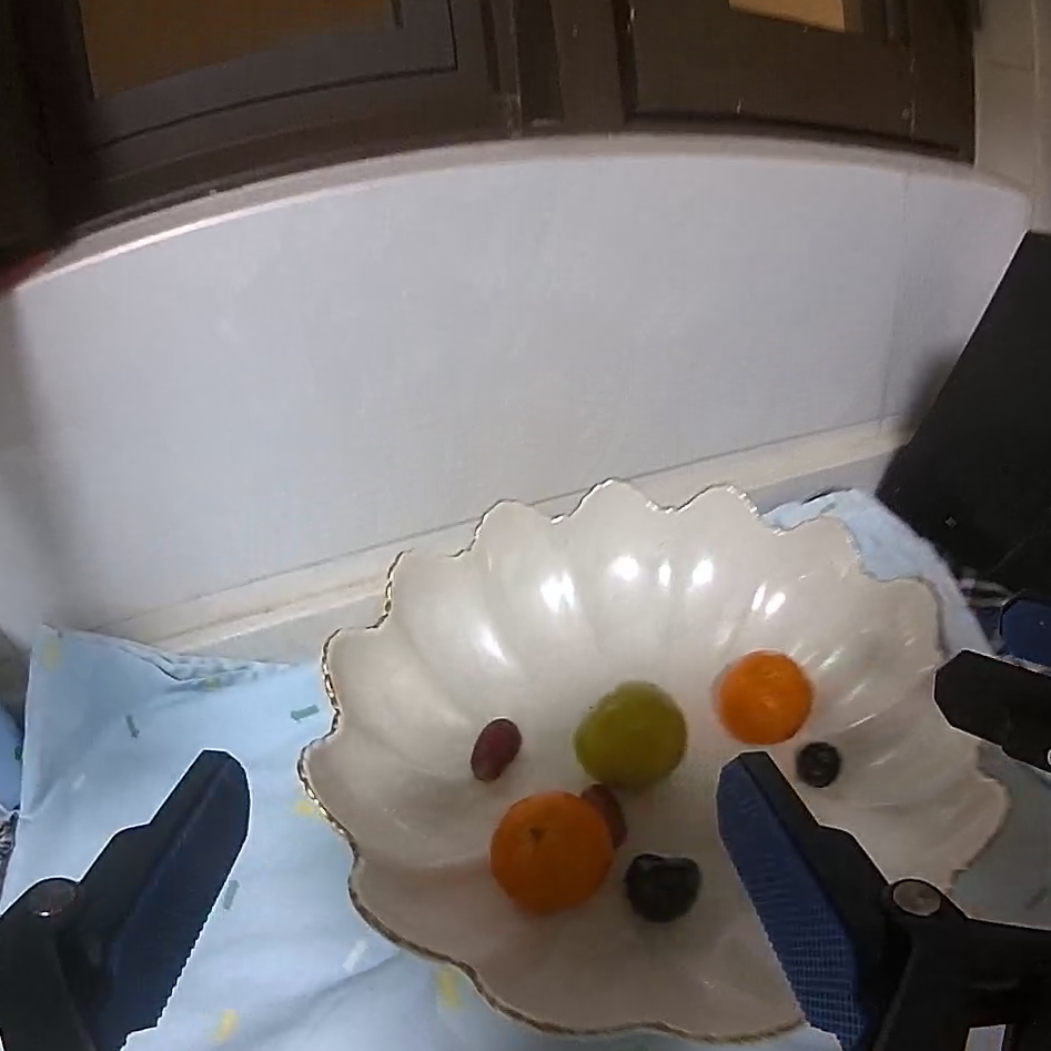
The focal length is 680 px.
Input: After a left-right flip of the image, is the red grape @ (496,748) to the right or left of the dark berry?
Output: right
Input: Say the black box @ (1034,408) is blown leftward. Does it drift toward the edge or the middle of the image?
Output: the middle
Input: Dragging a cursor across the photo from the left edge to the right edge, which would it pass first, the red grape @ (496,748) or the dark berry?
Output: the red grape
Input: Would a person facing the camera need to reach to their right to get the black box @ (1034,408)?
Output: no
